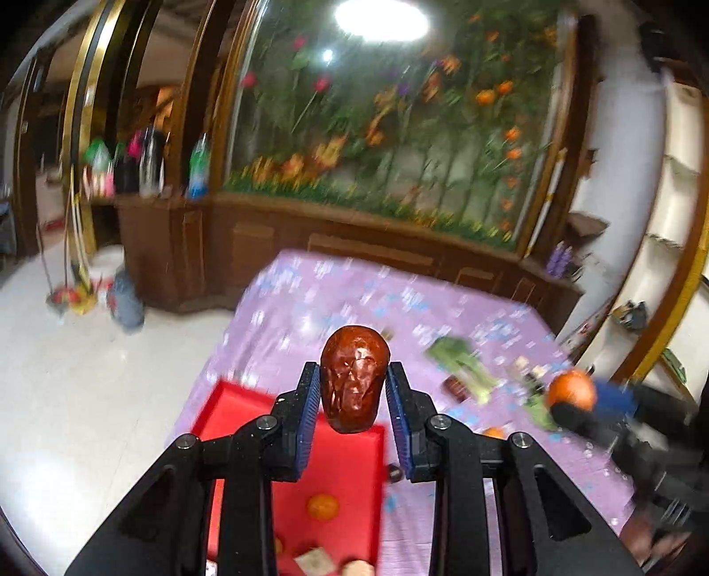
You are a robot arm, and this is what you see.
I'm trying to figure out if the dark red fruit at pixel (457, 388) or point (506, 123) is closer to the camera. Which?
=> dark red fruit at pixel (457, 388)
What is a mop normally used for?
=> It is used for cleaning floors.
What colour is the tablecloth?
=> Light purple
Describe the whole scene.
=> A gripper holds a shiny, reddish-brown, date-like item above a table with a patterned cloth, a shallow container and scattered produce. Behind the table is a large glass panel with plants and flowers, set in a dark wooden frame. Cleaning tools stand on the pale floor to the left, and open shelves are on the right.
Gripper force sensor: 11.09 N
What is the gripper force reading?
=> 11.09 N
